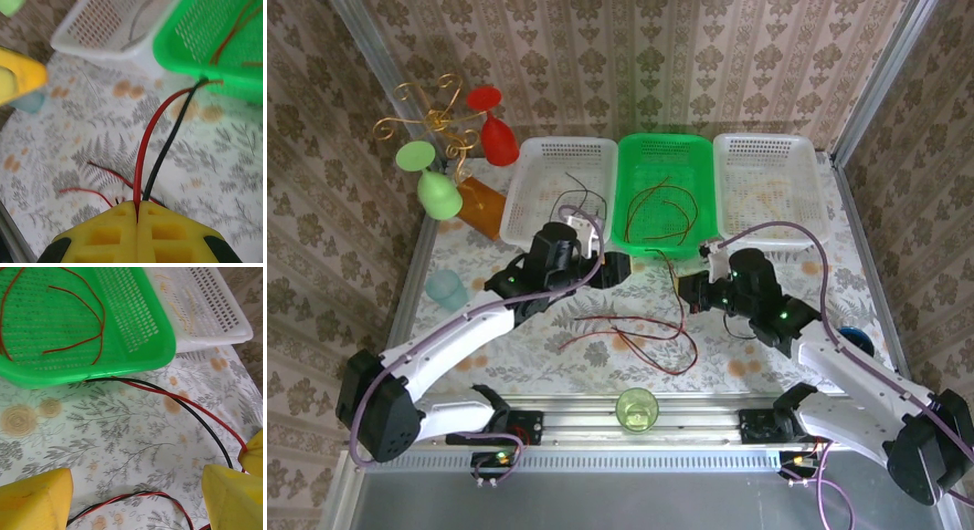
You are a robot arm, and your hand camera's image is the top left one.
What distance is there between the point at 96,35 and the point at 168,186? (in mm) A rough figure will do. ~367mm
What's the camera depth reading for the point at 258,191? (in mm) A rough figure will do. ~222mm
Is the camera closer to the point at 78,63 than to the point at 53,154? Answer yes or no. no
